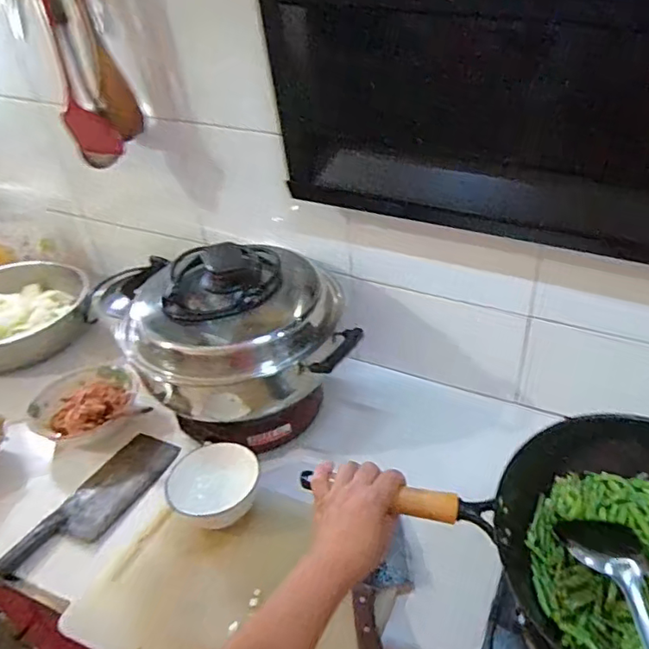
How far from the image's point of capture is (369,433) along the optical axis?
954 mm

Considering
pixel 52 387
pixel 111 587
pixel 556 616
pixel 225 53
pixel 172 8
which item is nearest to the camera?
pixel 556 616

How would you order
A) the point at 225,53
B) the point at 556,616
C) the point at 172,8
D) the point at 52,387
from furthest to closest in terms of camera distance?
the point at 52,387 → the point at 225,53 → the point at 172,8 → the point at 556,616

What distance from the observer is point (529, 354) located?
91.6cm

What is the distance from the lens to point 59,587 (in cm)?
88.1

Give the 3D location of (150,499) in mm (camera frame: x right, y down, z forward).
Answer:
(-266, 278, 936)

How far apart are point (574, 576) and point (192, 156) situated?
3.007 feet

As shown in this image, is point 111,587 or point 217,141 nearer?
point 111,587

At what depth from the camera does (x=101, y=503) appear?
93.5 cm

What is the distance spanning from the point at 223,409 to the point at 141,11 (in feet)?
2.171

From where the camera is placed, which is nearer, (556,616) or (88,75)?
(556,616)

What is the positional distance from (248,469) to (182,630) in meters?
0.216

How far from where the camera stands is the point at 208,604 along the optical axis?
2.533 feet

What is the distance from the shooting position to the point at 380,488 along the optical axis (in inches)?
22.26

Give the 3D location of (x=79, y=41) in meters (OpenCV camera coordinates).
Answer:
(-0.365, -0.437, 0.904)

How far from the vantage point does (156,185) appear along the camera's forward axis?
4.991 ft

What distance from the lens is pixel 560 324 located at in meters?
0.855

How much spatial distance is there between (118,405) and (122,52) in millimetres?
611

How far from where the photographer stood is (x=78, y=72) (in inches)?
36.37

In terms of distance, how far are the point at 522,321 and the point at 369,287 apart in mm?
289

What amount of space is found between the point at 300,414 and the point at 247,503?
18.1cm

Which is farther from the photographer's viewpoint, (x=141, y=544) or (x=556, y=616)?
(x=141, y=544)

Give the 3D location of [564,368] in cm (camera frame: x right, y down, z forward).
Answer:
(41.6, 7.6, 88.9)
